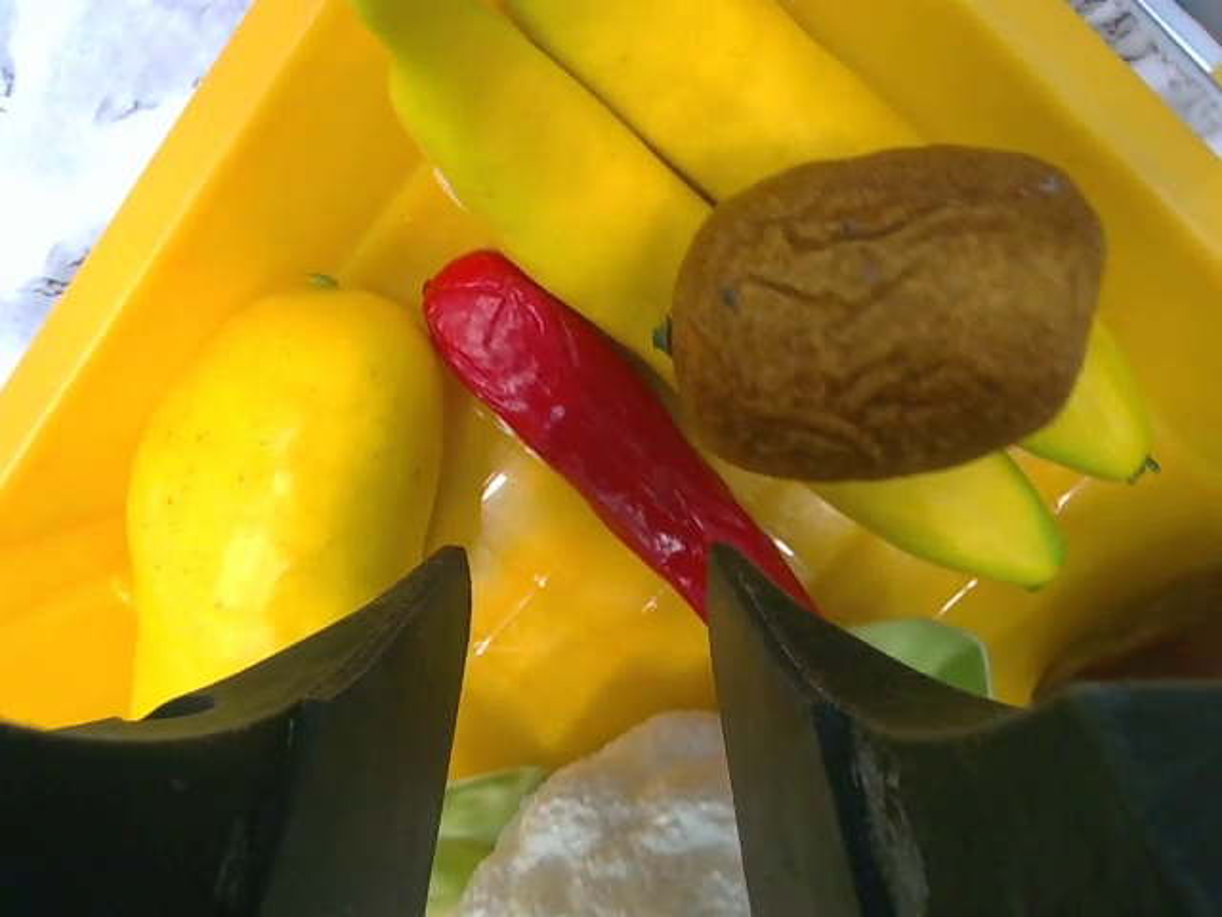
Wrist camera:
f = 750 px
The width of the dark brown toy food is 63 mm.
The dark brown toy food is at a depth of 106 mm.
